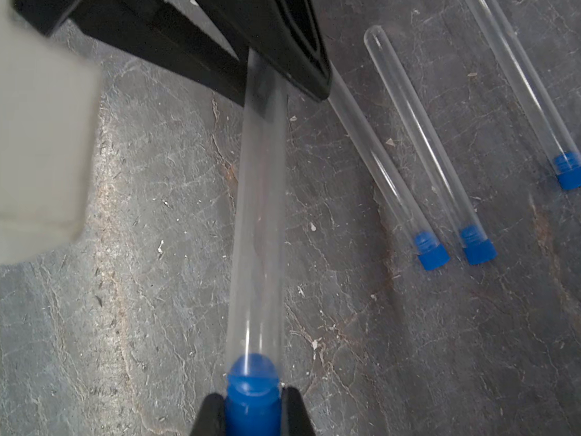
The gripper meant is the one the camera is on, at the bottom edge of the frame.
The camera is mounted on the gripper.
end effector tip to the blue stopper at column 479, row 250 distance ... 0.196 meters
